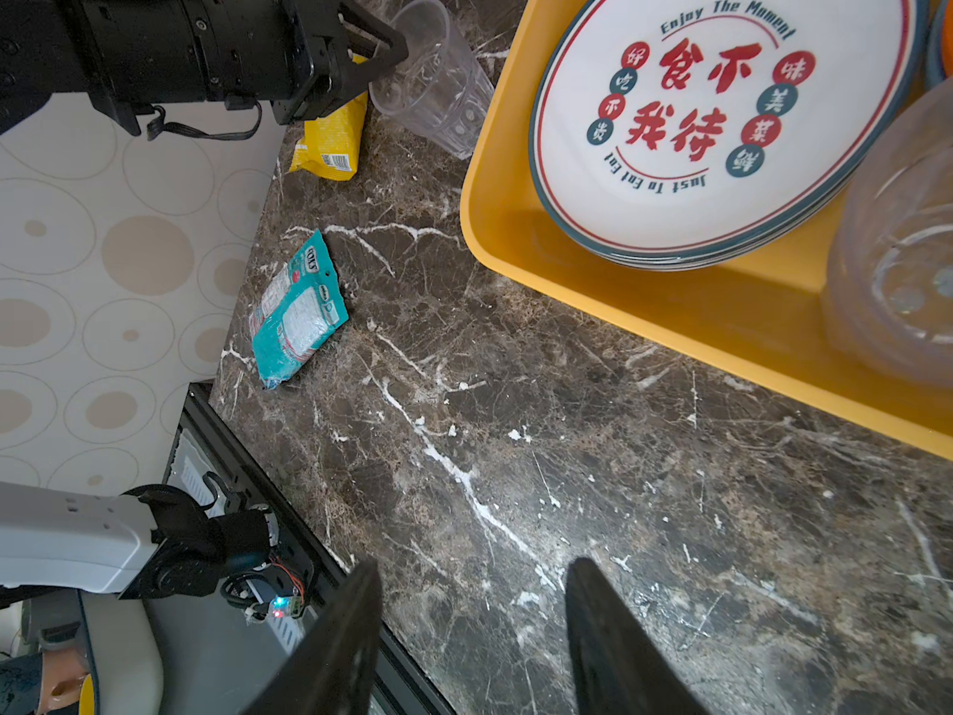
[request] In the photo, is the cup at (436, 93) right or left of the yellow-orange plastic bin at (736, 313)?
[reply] left
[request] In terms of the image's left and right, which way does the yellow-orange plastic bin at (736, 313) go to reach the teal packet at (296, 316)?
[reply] left
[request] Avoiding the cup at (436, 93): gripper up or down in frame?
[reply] down
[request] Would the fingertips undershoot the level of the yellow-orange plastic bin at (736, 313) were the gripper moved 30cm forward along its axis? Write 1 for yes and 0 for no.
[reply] 0
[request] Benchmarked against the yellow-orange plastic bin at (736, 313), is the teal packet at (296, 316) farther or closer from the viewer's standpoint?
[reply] farther
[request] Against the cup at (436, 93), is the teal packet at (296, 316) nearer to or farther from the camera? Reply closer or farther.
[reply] farther
